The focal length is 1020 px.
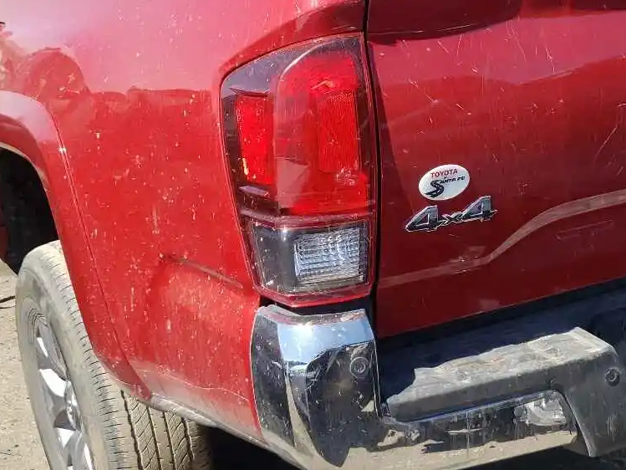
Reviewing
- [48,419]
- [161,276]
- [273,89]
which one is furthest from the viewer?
[48,419]

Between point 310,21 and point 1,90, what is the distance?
1.29 m

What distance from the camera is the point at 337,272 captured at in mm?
1880

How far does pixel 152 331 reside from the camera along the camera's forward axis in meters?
2.27

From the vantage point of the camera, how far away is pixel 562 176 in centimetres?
209

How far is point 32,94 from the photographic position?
258 cm

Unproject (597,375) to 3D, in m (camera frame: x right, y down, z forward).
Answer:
(0.57, 0.28, 2.03)

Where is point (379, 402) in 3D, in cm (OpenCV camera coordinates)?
(12, 31, 190)

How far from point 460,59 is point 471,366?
603 millimetres

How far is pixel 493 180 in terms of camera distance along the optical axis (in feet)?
6.55

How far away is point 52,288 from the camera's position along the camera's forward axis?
8.92 ft

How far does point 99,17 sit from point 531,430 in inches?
51.8

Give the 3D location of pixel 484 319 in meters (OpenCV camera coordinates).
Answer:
(0.37, 0.18, 2.17)

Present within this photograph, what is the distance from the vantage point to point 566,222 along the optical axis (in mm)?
2135

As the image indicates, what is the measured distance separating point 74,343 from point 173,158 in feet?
2.52

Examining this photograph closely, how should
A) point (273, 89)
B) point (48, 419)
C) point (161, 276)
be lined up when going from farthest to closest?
point (48, 419) > point (161, 276) > point (273, 89)

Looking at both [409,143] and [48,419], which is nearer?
[409,143]

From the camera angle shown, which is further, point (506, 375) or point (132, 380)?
point (132, 380)

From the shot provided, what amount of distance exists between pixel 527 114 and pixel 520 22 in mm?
187

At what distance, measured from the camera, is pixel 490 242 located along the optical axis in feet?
6.70

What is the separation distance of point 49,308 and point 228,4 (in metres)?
1.16

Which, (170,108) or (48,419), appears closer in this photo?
(170,108)

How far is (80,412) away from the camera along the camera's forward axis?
2.71m
